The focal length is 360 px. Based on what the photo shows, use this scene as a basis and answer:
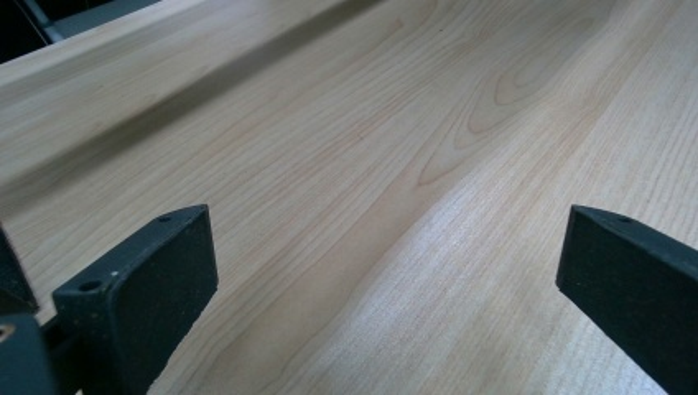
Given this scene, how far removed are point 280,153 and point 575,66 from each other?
0.182 metres

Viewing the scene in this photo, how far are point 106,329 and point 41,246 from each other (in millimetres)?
158

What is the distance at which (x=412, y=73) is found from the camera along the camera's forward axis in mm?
235

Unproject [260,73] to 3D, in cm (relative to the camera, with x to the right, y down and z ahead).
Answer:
(-6.6, -9.4, 26.6)

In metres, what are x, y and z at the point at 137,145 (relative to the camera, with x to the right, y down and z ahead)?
(-0.133, -0.033, 0.223)

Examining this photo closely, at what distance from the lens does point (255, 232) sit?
0.523 feet

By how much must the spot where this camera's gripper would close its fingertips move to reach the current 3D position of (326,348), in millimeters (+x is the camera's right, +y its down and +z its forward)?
(-17, 43, 6)

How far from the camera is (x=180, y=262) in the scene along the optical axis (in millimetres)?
82

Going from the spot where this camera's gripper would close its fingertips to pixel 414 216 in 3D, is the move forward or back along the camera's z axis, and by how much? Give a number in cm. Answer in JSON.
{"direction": "forward", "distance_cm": 3.9}

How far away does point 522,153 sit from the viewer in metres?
0.168

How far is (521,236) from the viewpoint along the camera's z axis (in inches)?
5.42

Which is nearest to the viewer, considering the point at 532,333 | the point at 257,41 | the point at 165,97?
the point at 532,333

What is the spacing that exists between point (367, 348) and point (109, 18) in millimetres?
1830

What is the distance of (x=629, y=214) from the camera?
137mm

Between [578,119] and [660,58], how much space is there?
3.12 inches

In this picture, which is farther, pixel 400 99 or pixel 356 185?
pixel 400 99

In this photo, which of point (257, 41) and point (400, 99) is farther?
point (257, 41)

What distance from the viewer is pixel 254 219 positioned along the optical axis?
16.5 cm

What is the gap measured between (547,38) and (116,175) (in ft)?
0.939

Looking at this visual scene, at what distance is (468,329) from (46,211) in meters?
0.219

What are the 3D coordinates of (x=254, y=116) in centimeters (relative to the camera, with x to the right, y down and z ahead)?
(-6.0, -5.2, 22.6)

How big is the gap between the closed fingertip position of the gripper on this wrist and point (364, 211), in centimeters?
4.5

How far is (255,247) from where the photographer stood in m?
0.154

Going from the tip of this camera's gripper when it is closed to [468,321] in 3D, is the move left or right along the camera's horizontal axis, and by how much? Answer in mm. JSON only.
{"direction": "right", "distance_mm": 30}

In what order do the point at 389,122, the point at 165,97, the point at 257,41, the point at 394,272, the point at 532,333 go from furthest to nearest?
the point at 257,41
the point at 165,97
the point at 389,122
the point at 394,272
the point at 532,333

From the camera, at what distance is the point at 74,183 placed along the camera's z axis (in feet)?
0.674

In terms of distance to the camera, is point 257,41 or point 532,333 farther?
point 257,41
